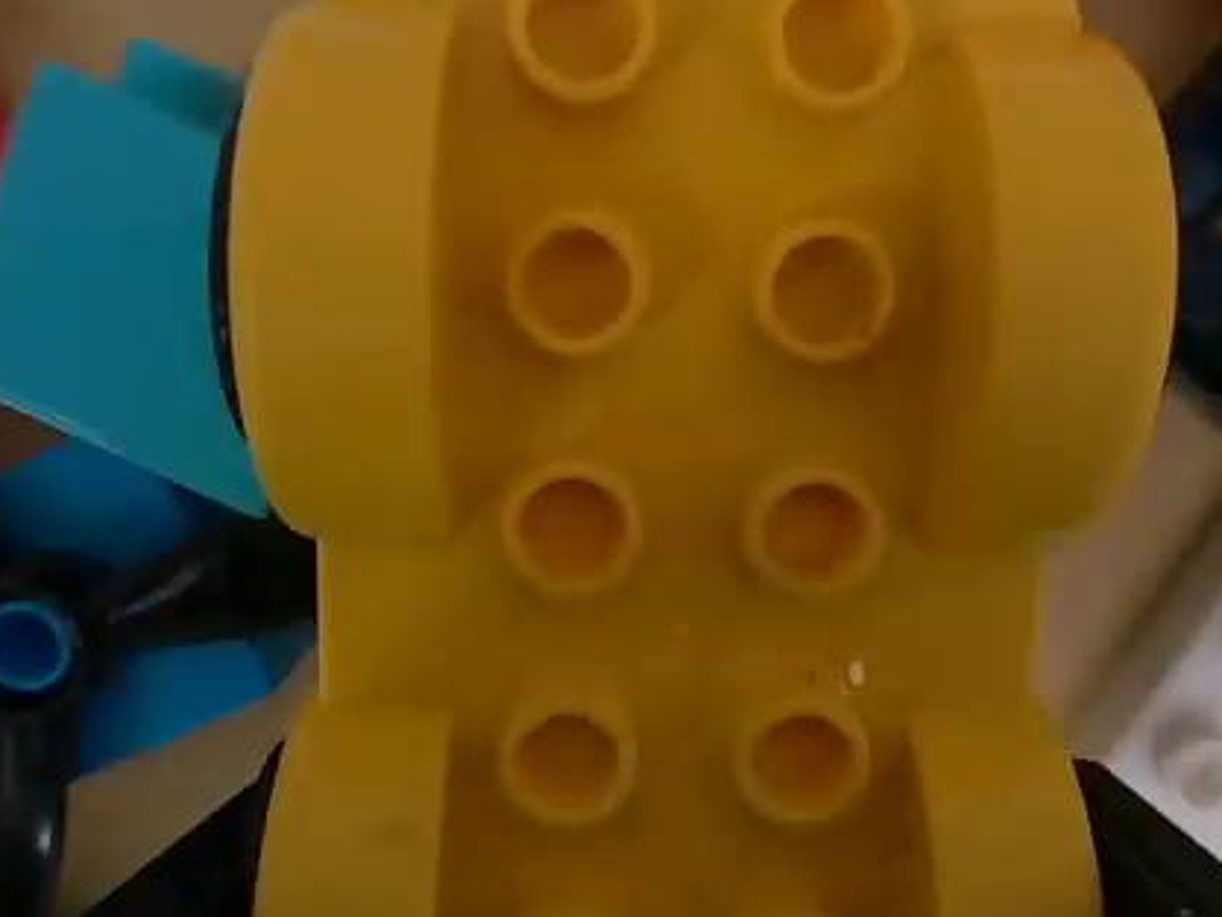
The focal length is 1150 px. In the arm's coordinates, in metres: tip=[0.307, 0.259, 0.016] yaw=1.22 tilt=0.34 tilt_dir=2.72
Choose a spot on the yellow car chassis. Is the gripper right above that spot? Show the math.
Yellow car chassis: at (693, 417)
Where the gripper would land: (672, 839)
Gap right in the image ≈ 0.001 m
Gap up in the image ≈ 0.037 m
Image right, in the arm's axes = (cos(yaw), sin(yaw)) = (cos(1.22), sin(1.22)) = (0.344, 0.939)
Image up, in the arm's axes = (-sin(yaw), cos(yaw)) = (-0.939, 0.344)
Move = gap right · image right + gap up · image up = 0.001 · (0.344, 0.939) + 0.037 · (-0.939, 0.344) = (-0.034, 0.014) m
Target = tip + move = (0.307, 0.259) + (-0.034, 0.014) = (0.273, 0.273) m
Length of the move = √((-0.034)² + 0.014²) = 0.037 m
Lined up (within 0.02 m)? 0.037 ≥ 0.02, so no
